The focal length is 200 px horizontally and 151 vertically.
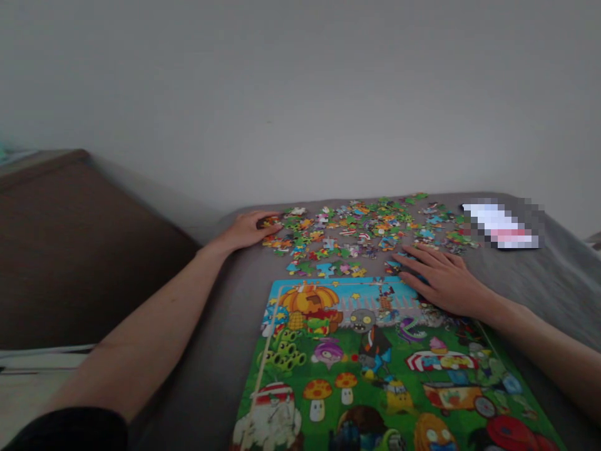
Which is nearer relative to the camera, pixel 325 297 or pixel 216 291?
pixel 325 297

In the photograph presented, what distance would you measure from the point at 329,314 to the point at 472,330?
0.185m

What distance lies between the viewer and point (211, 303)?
0.319 meters

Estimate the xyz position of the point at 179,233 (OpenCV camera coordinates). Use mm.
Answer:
(-315, 28, 619)

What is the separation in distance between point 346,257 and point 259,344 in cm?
19.6

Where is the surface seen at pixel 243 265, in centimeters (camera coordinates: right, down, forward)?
(-9.3, 9.1, 37.2)

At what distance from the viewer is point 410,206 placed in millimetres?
416

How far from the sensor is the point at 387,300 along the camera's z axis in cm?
27.1

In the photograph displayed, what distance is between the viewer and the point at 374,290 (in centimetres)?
28.7

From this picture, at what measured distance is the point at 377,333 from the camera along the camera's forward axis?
0.788 feet

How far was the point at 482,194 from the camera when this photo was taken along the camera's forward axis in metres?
0.396

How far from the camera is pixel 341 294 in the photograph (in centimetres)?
29.5

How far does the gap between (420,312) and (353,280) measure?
0.107 m

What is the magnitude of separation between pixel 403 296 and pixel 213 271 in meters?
0.290

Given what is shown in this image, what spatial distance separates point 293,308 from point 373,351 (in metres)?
0.124

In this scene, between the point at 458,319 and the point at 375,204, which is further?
the point at 375,204

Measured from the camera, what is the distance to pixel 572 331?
187 millimetres

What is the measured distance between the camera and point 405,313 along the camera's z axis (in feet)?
0.820

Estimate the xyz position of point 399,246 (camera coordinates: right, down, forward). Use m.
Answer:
(0.183, 0.051, 0.341)

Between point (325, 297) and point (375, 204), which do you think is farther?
point (375, 204)

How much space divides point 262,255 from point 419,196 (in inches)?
15.15
